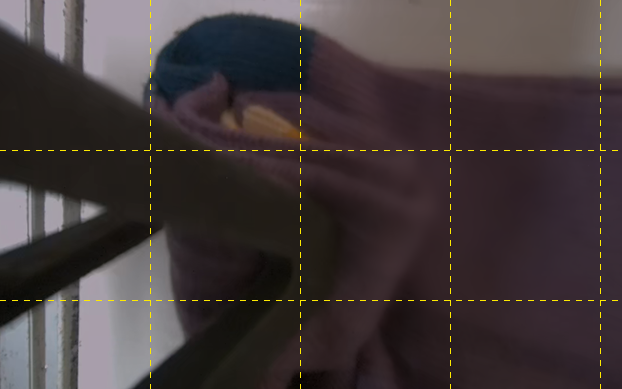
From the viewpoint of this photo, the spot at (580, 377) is 9.6 cm away.
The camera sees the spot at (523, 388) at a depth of 9.9 cm.
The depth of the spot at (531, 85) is 8.4 cm.
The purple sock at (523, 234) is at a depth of 9.2 cm.
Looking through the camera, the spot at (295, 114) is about 8.9 cm away.
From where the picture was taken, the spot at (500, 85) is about 8.5 cm away.
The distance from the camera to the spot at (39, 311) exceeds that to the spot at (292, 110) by 5.8 cm.
